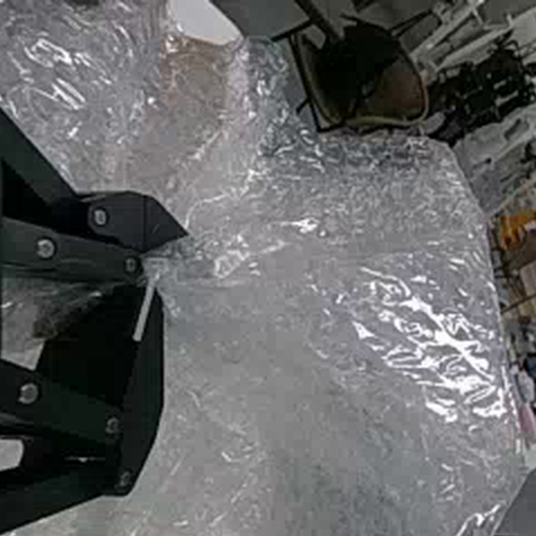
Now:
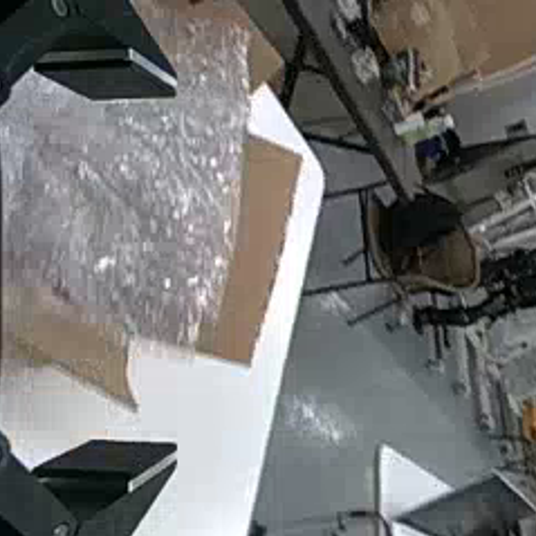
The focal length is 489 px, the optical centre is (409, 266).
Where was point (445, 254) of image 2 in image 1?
[391, 87]
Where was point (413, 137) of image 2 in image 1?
out of view
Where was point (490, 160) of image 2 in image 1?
out of view
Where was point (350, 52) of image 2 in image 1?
out of view
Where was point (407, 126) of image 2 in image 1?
out of view
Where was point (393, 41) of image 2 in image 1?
out of view
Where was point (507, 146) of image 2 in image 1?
out of view
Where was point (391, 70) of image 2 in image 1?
out of view
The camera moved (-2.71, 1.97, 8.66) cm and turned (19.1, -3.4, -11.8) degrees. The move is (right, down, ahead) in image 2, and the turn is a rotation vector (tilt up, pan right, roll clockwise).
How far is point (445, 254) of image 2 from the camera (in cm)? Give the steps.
Match in image 1: (391, 87)
Lens distortion: small
Corrected for the turn = (391, 87) rotated by (-19.1, 3.4, 11.8) degrees = (439, 259)
Shift in x = 439 - 445 = -6 px, too small to triangulate
Depth by eye ≈ 230.9 cm
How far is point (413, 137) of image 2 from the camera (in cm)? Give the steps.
Match in image 1: out of view, so can't triangulate
Depth by eye ≈ 170.7 cm
